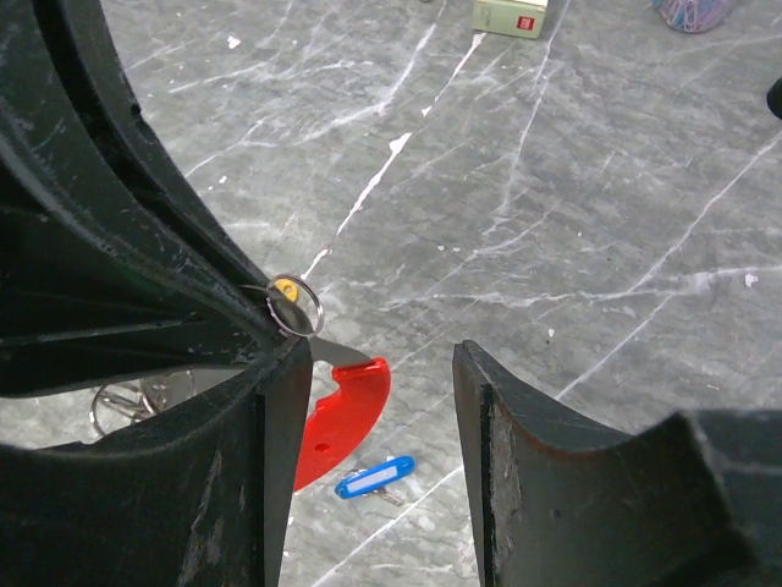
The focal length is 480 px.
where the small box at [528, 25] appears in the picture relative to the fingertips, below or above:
above
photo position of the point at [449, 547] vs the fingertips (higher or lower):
lower
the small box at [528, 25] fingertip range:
13 in
